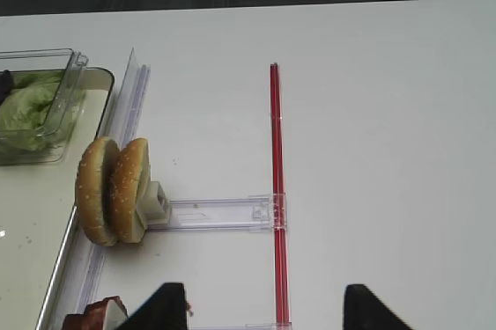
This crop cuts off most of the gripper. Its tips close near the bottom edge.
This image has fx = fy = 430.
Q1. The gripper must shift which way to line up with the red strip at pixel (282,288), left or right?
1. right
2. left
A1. 1

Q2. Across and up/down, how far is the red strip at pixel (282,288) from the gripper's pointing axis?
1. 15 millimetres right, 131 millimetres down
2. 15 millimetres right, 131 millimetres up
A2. 1

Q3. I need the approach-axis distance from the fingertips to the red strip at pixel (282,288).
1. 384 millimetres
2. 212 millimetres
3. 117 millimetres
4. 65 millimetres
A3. 2

